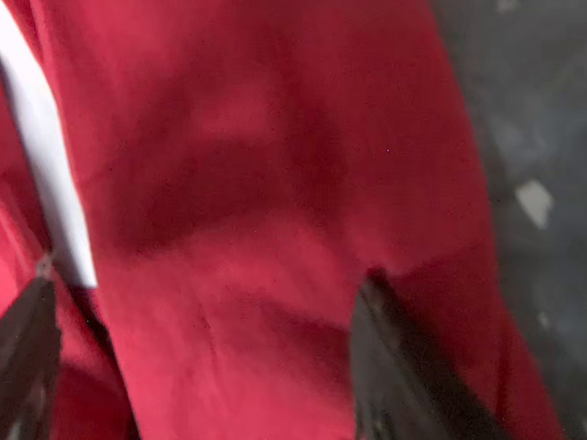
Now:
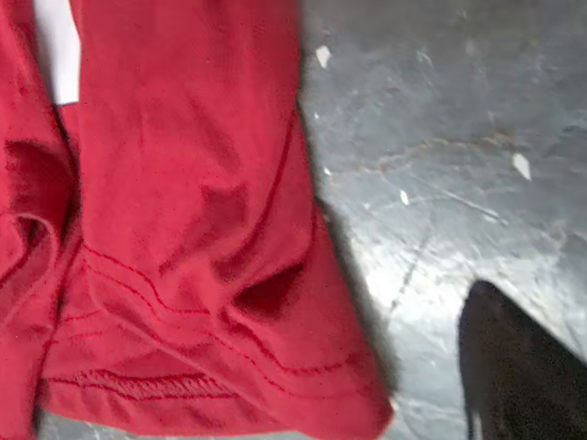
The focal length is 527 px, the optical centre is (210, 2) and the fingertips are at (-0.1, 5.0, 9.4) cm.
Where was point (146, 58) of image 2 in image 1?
[189, 227]
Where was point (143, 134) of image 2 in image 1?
[217, 357]
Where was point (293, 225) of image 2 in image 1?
out of view
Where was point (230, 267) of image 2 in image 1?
out of view
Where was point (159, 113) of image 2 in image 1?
[237, 323]
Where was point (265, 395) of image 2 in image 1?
out of view
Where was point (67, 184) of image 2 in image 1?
[121, 422]
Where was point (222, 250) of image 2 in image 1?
out of view
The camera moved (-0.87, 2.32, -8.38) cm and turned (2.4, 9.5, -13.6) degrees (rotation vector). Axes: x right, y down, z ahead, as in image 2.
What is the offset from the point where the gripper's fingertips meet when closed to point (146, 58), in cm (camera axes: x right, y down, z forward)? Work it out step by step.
In image 1: (189, 227)
Lens distortion: small
With the camera's turn undone = (189, 227) rotated by (-2.4, -9.5, 13.6) degrees = (41, 238)
Shift in y = 238 − 58 = 180 px
Pixels from centre = 238 − 2 = 236 px
Depth = (focal length × move down − pixels from centre × move ahead) ÷ shift = (527 × 2.32 − 236 × (-8.38)) ÷ 180 = (1222.64 − (-1977.68)) ÷ 180 = 3200.32 ÷ 180 = 17.8 cm
Right of the camera ≈ -2.1 cm
Down from the camera ≈ 1.7 cm
Offset = (right, down, depth) − fingertips = (-2.1, 1.7, 17.8) − (-0.1, 5.0, 9.4) = (-2.0, -3.3, 8.4) cm
Between the fingers? no
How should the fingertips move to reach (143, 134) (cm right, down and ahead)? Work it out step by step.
In image 1: (217, 357)
Lens distortion: small
With the camera's turn undone = (217, 357) rotated by (-2.4, -9.5, 13.6) degrees = (37, 380)
Shift in y = 380 − 134 = 246 px
Pixels from centre = 380 − 2 = 378 px
Depth = (focal length × move down − pixels from centre × move ahead) ÷ shift = (527 × 2.32 − 378 × (-8.38)) ÷ 246 = (1222.64 − (-3167.64)) ÷ 246 = 4390.28 ÷ 246 = 17.8 cm
Right of the camera ≈ -2.2 cm
Down from the camera ≈ 4.1 cm
Offset = (right, down, depth) − fingertips = (-2.2, 4.1, 17.8) − (-0.1, 5.0, 9.4) = (-2.1, -0.9, 8.4) cm
Between the fingers? no
